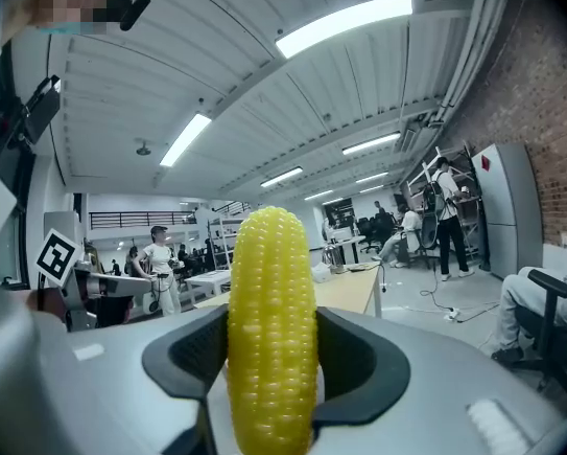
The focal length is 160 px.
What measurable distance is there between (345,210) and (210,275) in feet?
15.434

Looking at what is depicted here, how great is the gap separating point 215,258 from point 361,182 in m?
5.147

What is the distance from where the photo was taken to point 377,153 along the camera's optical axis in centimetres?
393.4

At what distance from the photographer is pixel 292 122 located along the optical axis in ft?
7.663

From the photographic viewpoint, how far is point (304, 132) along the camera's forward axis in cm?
264.8

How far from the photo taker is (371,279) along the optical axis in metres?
0.809

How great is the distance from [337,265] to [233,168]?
3232 millimetres

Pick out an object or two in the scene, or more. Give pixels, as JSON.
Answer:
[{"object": "yellow corn cob", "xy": [272, 334]}]

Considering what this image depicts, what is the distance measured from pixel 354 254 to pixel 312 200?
313.6 cm

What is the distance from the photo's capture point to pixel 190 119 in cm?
133.6

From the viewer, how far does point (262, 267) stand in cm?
7.4

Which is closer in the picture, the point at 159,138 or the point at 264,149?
the point at 159,138

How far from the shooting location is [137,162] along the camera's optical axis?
2.016 m

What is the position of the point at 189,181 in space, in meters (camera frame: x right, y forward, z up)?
(-2.251, 3.351, 1.116)

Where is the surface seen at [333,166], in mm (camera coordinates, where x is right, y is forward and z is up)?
(1536, 4547, 1846)

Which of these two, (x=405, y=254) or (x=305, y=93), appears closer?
(x=305, y=93)

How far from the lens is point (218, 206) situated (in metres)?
5.178
